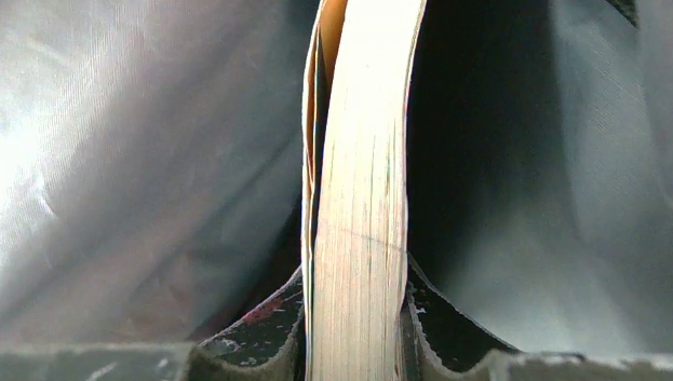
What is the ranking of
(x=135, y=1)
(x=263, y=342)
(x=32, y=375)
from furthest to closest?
(x=135, y=1) > (x=263, y=342) > (x=32, y=375)

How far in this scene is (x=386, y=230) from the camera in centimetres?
9.0

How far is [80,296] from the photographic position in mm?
195

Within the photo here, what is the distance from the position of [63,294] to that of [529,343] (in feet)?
0.60

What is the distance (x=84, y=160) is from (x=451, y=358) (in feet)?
0.62

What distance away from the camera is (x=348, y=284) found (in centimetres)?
8.9

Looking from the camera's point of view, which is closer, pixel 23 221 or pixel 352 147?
pixel 352 147

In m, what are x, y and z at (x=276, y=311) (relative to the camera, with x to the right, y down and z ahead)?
(-0.011, 0.023, 0.092)

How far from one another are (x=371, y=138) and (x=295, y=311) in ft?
0.12

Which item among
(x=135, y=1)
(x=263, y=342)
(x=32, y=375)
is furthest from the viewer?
(x=135, y=1)

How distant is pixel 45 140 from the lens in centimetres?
18.6

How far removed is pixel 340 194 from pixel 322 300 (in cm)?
2.0

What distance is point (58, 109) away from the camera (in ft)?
0.61

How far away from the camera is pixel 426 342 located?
7.5 cm

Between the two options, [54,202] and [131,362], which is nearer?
[131,362]

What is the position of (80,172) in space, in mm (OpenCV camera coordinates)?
(-98, -7, 188)

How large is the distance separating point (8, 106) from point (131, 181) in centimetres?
5.3

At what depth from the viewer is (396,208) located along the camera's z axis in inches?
3.53

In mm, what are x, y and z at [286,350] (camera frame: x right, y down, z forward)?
(-7, 24, 72)

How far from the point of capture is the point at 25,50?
0.619 ft

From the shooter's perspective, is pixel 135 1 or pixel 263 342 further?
pixel 135 1

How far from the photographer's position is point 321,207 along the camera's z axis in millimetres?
92

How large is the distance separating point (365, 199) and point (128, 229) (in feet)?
0.46
